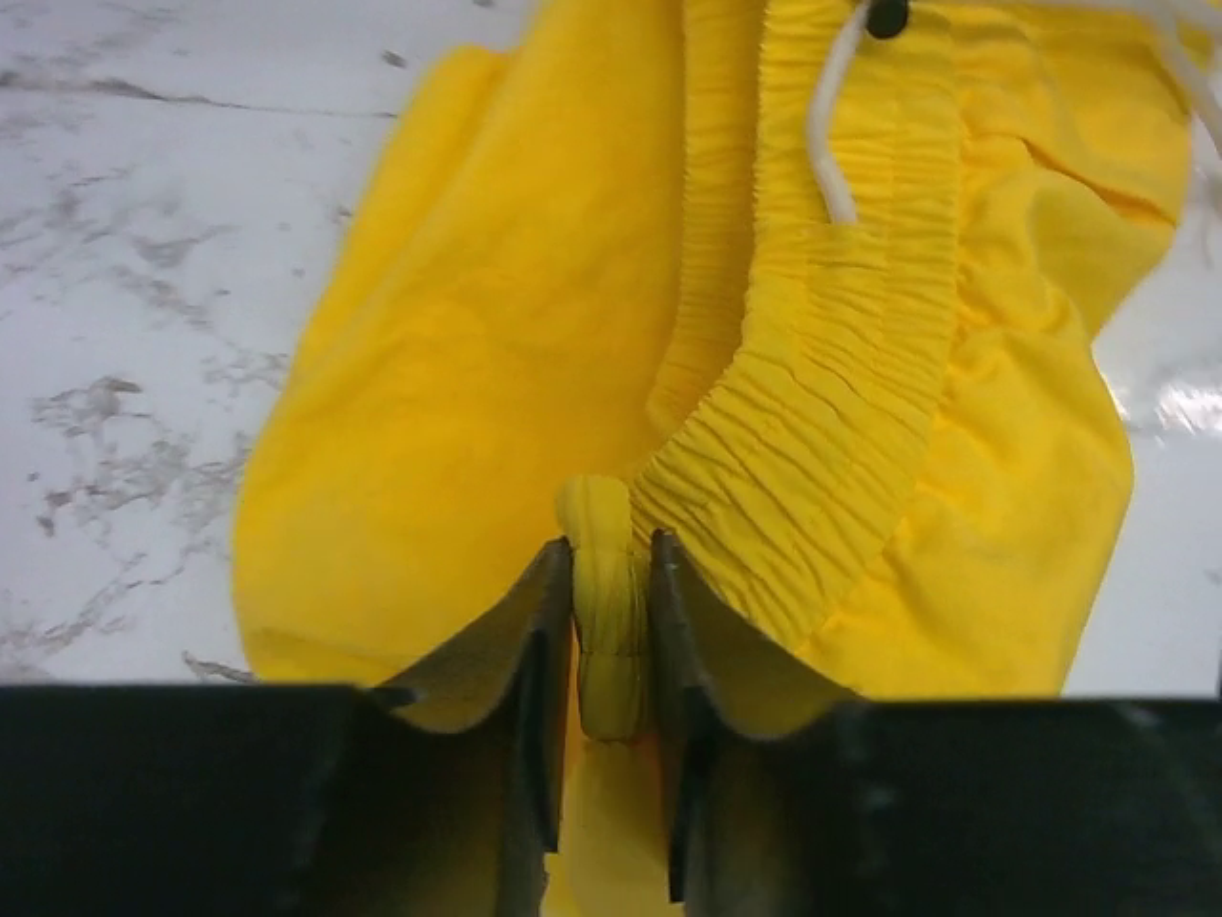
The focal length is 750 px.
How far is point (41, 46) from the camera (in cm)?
36.7
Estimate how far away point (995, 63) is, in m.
0.210
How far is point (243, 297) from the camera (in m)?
0.323
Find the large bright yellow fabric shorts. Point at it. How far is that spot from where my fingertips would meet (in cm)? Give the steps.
Where the fingertips would meet: at (613, 555), depth ≈ 14.9 cm
Large bright yellow fabric shorts: at (596, 300), depth ≈ 25.0 cm
Forward = object depth − fingertip depth = 25.0 − 14.9 = 10.1 cm
Right of the fingertips ≈ -0.7 cm
Down from the fingertips ≈ -7.2 cm
Distance = √(forward² + right² + down²) = √(10.1² + (-0.7)² + (-7.2)²) = 12.4 cm
